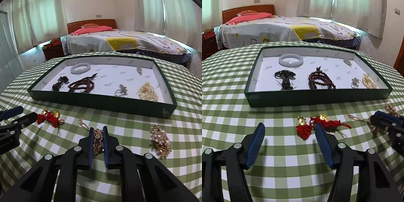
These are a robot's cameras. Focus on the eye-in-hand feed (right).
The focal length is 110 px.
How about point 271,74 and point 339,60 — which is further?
point 339,60

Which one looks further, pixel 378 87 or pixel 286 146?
pixel 378 87

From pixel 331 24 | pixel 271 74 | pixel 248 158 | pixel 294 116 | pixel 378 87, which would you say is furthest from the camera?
pixel 331 24

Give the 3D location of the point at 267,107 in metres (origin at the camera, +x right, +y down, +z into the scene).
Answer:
(-0.057, 0.011, 0.165)

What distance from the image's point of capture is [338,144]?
3.11 inches

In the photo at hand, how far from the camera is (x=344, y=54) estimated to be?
33.3cm

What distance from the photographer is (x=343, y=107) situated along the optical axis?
0.611 ft

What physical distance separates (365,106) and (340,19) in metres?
1.760

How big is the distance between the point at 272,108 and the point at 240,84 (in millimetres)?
105

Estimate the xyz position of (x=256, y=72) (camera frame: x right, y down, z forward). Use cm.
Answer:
(-9.9, -6.3, 20.9)

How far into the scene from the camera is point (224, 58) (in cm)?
29.0

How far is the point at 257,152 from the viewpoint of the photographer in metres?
0.080

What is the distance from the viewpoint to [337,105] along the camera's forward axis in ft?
0.613

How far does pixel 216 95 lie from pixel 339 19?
6.152 ft

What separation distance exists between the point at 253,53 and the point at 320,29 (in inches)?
19.74

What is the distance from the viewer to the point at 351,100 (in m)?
0.191

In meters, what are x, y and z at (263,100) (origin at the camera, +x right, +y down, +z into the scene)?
(-0.059, 0.000, 0.153)

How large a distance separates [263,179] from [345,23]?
188.9cm

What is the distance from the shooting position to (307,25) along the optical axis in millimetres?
544

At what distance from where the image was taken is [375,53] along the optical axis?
127.7cm

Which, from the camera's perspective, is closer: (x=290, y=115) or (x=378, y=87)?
(x=290, y=115)

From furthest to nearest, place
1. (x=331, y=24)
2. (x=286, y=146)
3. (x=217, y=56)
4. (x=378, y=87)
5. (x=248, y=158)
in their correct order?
(x=331, y=24) > (x=217, y=56) > (x=378, y=87) > (x=286, y=146) > (x=248, y=158)

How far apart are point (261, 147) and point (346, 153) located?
0.337ft
